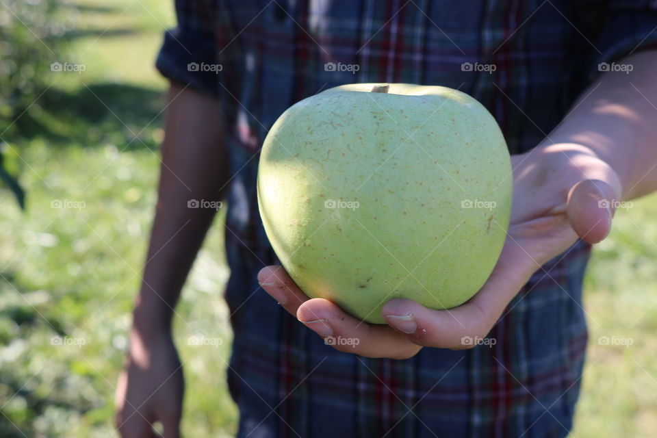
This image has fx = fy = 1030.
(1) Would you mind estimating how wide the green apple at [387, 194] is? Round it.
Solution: 10 cm
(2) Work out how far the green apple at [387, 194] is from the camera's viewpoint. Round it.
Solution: 39 cm
